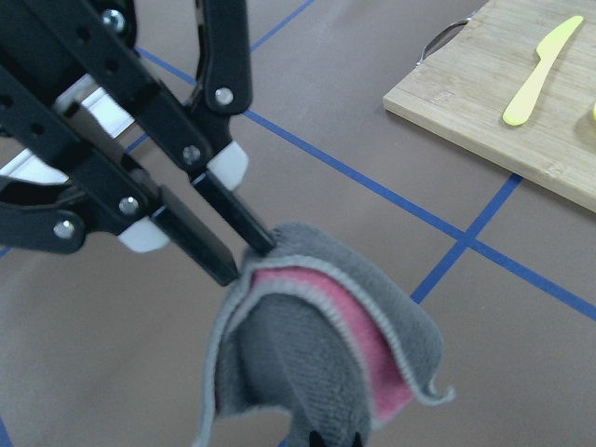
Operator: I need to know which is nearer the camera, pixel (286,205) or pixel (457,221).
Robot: pixel (457,221)
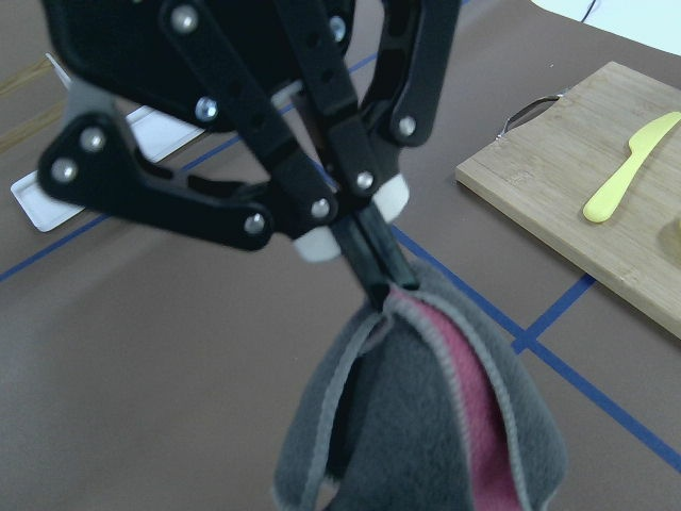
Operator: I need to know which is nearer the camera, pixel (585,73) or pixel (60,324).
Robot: pixel (60,324)
